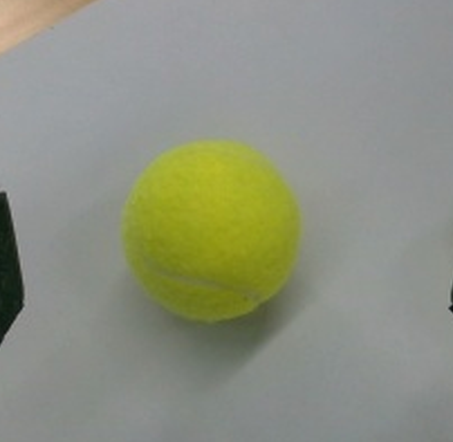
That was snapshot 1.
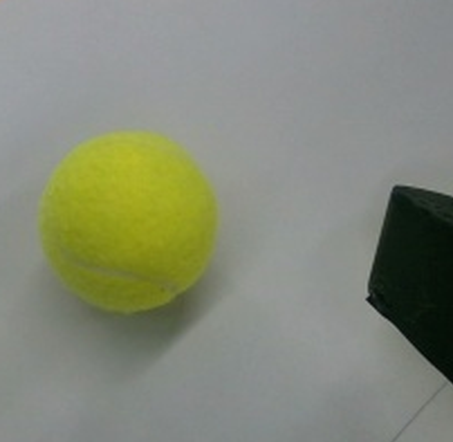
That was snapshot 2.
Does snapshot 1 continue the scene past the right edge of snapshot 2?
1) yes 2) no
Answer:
2) no
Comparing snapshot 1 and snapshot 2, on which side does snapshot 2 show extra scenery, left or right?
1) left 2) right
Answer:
2) right
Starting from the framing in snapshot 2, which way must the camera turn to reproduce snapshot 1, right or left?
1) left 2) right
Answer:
1) left
